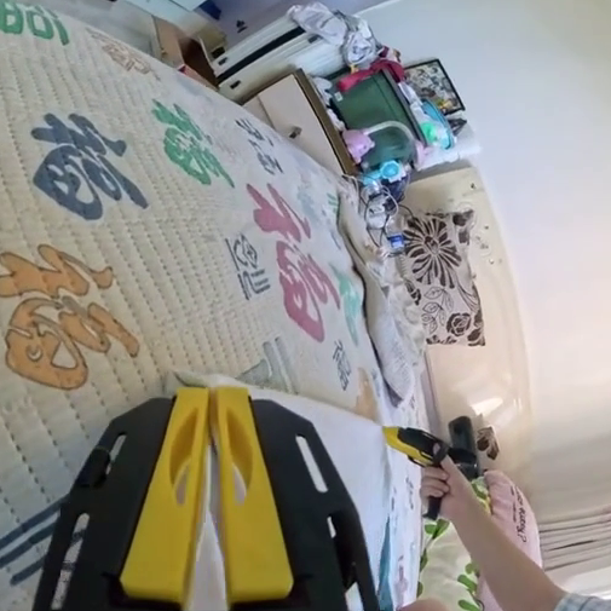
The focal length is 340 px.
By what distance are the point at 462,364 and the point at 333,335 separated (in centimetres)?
150.7

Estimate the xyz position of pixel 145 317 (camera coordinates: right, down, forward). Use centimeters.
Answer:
(-8.1, 0.4, 16.0)

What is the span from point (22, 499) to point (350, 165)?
1430mm

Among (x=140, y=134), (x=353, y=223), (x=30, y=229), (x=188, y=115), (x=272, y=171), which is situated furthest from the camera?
(x=353, y=223)

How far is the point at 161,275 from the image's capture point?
184 millimetres

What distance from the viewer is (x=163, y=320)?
0.565 ft

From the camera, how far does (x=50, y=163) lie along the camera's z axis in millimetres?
137

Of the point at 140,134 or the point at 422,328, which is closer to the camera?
the point at 140,134

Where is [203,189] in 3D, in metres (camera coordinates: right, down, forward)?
(-0.080, -0.100, 0.273)

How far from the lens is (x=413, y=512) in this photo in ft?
2.569

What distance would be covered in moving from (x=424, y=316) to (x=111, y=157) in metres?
1.412

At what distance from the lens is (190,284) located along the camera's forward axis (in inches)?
8.12

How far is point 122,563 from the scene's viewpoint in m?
0.047

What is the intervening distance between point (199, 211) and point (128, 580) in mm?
248

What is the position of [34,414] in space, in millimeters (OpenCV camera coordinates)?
(-95, 36, 89)

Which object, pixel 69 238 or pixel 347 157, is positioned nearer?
pixel 69 238

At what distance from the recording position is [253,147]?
1.489 feet

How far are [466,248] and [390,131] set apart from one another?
0.589m

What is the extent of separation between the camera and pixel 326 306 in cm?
47.6

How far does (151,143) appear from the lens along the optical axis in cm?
23.3

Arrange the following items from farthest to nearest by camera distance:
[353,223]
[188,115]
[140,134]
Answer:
[353,223], [188,115], [140,134]

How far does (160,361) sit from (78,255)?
67mm

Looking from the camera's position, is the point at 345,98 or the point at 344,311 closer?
the point at 344,311
